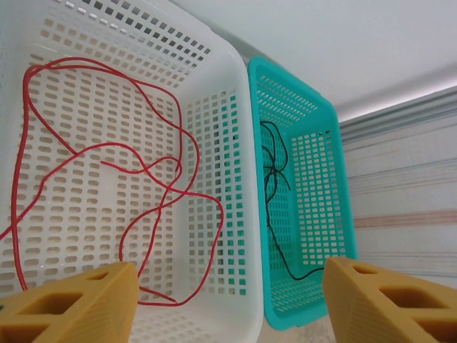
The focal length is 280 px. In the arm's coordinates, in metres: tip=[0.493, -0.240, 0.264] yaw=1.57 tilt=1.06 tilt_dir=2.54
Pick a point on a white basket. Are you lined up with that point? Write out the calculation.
White basket: at (153, 42)
Going straight down, the gripper lands at: (42, 269)
Offset right in the picture ≈ 0.044 m
Offset up in the picture ≈ 0.242 m
Picture right, in the arm's axes = (cos(yaw), sin(yaw)) = (cos(1.57), sin(1.57)) = (0.001, 1.000)
Picture up, in the arm's axes = (-sin(yaw), cos(yaw)) = (-1.000, 0.001)
Move = offset right × picture right + offset up × picture up = 0.044 × (0.001, 1.000) + 0.242 × (-1.000, 0.001) = (-0.242, 0.044) m
Goal = tip + move = (0.493, -0.240) + (-0.242, 0.044) = (0.251, -0.196) m
Length of the move = √((-0.242)² + 0.044²) = 0.246 m
Lined up (within 0.02 m)? 0.246 ≥ 0.02, so no
